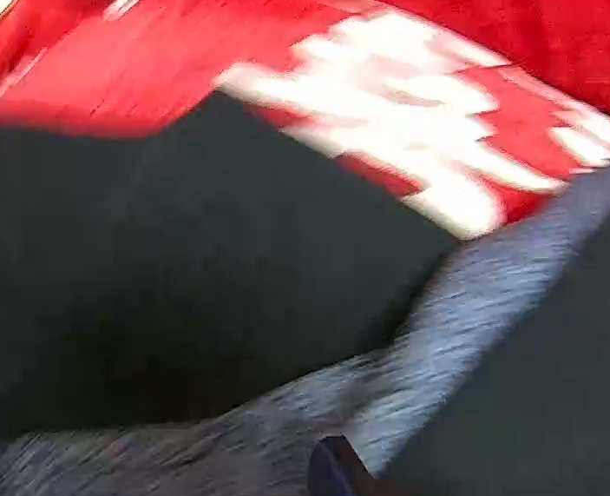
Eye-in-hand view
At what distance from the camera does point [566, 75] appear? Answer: 43.8 centimetres
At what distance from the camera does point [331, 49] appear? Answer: 31.9 centimetres
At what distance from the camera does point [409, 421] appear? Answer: 13.9 centimetres
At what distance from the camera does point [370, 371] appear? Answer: 14.5 centimetres
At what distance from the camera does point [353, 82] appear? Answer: 28.9 centimetres
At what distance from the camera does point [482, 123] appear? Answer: 28.6 centimetres
